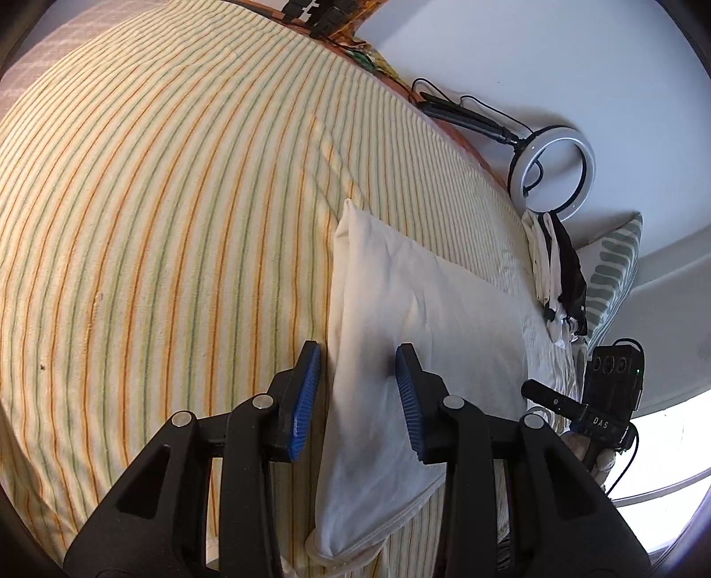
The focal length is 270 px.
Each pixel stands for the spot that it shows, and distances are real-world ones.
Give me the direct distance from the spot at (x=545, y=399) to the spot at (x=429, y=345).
Approximately 15.7 cm

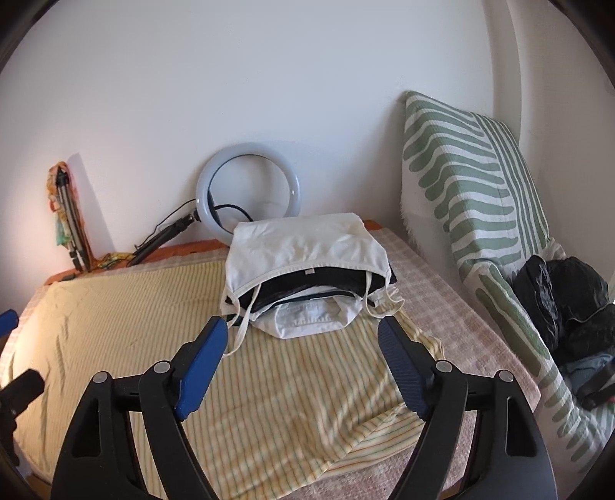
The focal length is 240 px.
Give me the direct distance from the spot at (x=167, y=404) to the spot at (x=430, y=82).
Approximately 84.1 cm

